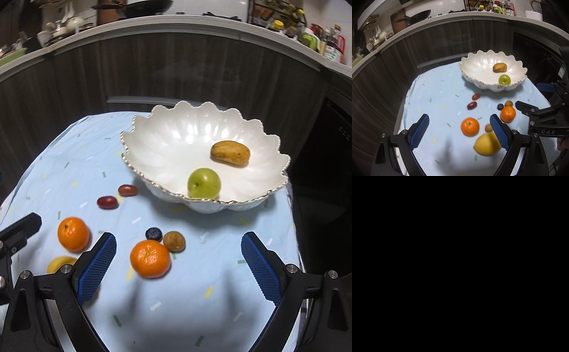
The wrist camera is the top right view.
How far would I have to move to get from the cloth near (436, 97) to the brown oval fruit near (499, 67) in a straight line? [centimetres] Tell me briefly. Around 29.7 cm, point to point.
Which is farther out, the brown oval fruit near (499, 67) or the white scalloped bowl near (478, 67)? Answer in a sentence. It's the white scalloped bowl.
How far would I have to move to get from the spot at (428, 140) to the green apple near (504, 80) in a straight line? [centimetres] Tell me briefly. roughly 30.4 cm
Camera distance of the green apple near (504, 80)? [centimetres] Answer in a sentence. It's roughly 25.2 cm from the lens.
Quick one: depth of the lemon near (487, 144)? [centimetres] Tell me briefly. Approximately 13.1 cm.
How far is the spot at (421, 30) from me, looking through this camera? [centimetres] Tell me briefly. Approximately 48.6 cm.
